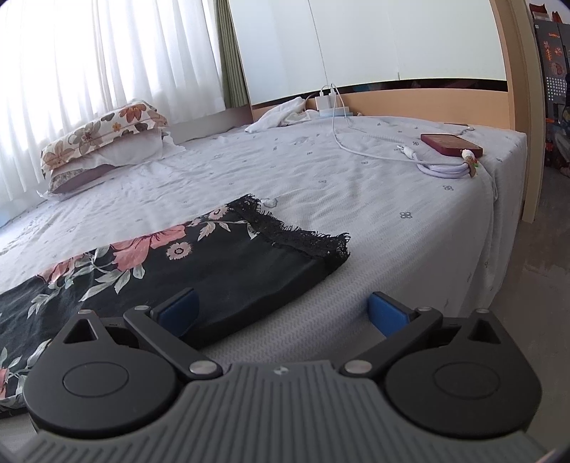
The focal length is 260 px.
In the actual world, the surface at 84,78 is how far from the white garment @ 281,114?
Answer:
53.2 in
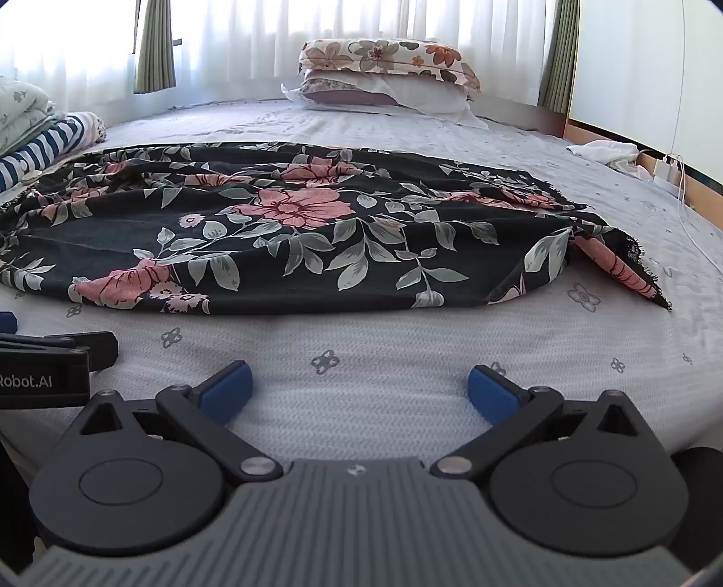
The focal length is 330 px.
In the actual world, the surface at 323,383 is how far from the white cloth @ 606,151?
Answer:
49.6 in
